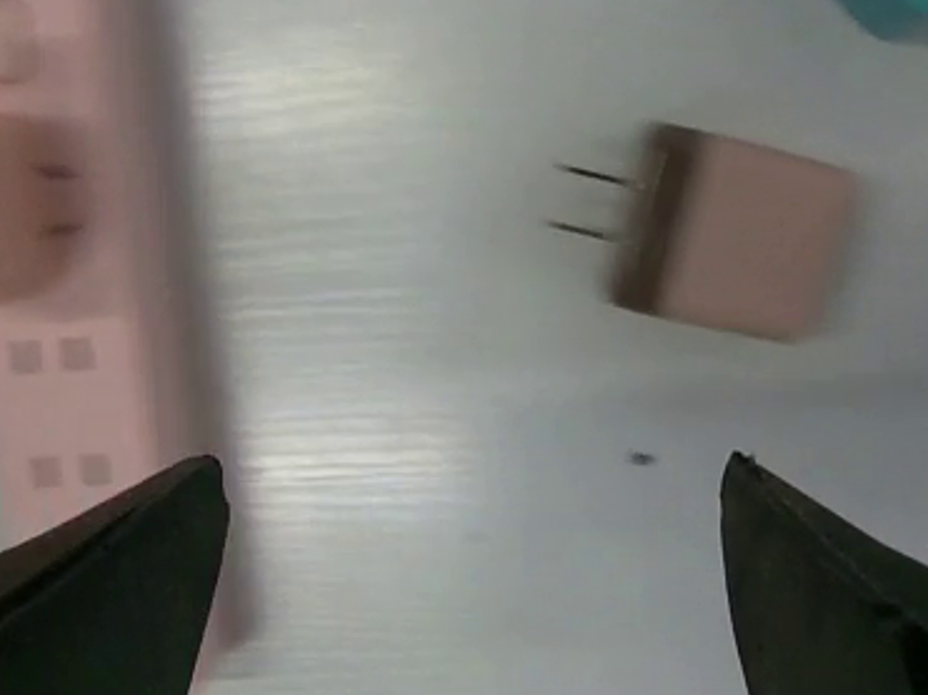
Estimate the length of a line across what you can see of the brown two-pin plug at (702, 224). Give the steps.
Actual size: about 4.1 cm
Endpoints: (680, 320), (724, 135)
Apparent size = sqrt((724 - 680)^2 + (320 - 135)^2) = 190 px
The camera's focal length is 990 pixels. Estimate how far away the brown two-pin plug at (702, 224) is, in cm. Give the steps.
Depth = focal length * actual size / apparent size = 990 * 4.1 / 190 = 21.4 cm
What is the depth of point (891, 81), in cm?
22.7
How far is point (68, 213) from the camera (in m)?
0.22
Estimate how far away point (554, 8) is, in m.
0.23
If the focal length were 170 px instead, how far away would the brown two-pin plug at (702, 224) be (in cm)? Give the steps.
Depth = focal length * actual size / apparent size = 170 * 4.1 / 190 = 3.7 cm
